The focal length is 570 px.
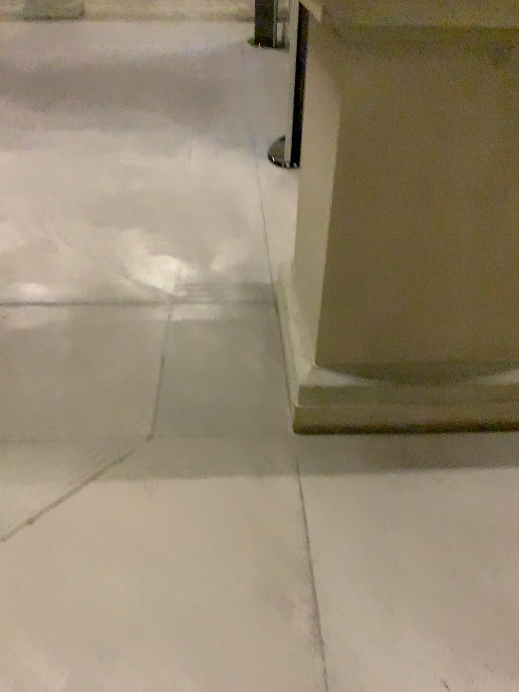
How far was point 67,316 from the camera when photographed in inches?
98.7

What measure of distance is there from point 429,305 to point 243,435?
758 millimetres

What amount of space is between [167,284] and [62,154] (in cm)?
222

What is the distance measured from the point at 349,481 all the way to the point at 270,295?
3.78 feet

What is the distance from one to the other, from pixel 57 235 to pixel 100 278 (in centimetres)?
58

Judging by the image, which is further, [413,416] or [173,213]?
[173,213]

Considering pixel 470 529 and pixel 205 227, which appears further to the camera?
pixel 205 227

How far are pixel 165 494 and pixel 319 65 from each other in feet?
4.39

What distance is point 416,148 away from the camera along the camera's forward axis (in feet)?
4.81

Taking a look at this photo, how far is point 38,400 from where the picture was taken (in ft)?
6.77

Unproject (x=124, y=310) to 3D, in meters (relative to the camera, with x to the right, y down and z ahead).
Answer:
(-0.60, -0.12, 2.56)

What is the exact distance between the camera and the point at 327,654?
1373 mm

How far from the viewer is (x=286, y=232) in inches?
130

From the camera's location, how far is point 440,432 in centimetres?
198

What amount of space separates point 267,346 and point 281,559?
98 centimetres

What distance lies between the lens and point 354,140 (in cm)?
145

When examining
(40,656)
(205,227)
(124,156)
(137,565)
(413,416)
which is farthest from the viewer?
(124,156)

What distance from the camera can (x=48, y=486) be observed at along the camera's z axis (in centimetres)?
175

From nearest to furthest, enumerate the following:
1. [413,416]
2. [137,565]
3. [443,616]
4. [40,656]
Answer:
[40,656]
[443,616]
[137,565]
[413,416]

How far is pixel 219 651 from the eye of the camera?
1373mm

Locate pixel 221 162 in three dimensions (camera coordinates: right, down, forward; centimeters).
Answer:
(-27, -128, 415)

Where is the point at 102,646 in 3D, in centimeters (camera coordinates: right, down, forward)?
(-37, 74, 137)
